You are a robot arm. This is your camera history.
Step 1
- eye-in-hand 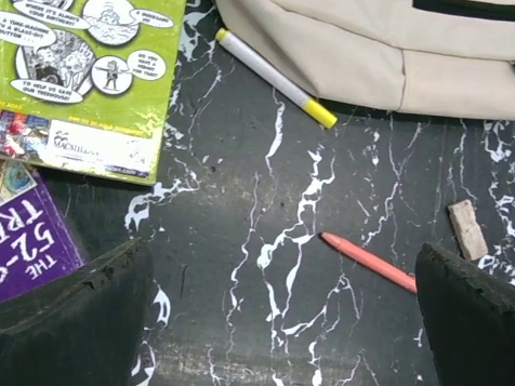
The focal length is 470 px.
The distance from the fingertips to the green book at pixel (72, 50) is 247 mm.
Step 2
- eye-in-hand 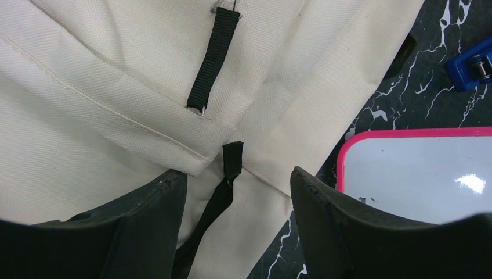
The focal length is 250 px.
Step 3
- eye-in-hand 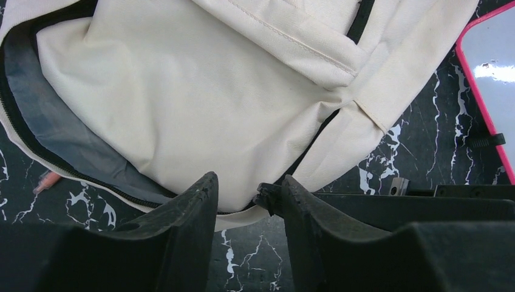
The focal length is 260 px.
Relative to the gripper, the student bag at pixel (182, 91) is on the left.
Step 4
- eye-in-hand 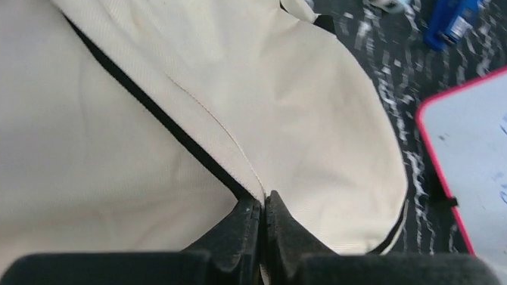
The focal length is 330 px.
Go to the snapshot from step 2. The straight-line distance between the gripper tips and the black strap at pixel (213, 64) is 63 mm.
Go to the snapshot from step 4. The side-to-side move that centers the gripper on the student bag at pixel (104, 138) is 109 mm left.
